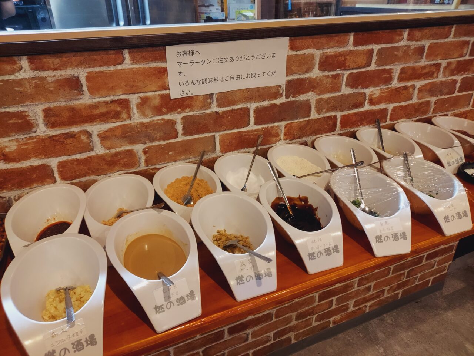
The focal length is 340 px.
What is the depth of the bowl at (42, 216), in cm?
69.6
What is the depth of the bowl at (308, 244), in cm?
67.4
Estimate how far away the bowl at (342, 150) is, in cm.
89.6
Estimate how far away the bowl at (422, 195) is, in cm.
80.5
